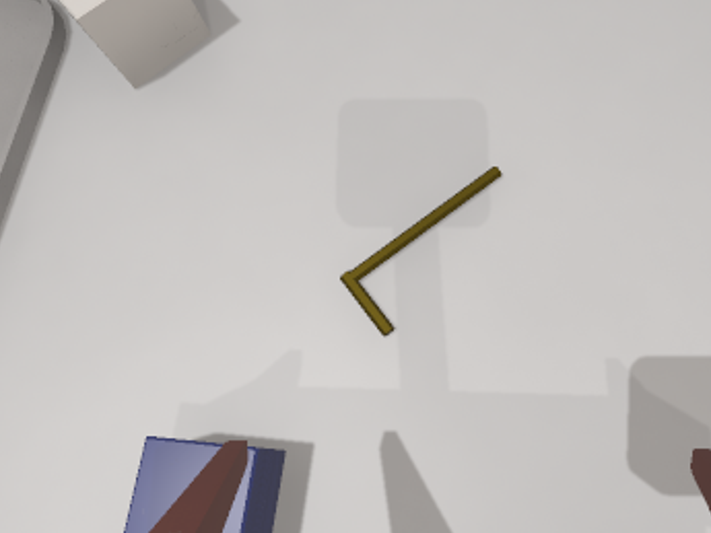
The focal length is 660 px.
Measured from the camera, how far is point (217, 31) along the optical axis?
1.024 ft

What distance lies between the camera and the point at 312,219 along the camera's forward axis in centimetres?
27.8

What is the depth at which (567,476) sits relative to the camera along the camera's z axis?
0.23 metres

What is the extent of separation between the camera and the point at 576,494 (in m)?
0.23

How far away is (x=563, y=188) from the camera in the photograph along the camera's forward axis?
0.27 meters

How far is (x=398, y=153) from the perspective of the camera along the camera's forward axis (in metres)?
0.28

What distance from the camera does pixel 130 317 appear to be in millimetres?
277

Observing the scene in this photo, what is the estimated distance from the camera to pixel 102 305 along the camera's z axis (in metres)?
0.28

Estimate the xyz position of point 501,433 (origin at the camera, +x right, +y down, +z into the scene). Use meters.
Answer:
(0.055, 0.062, 0.243)
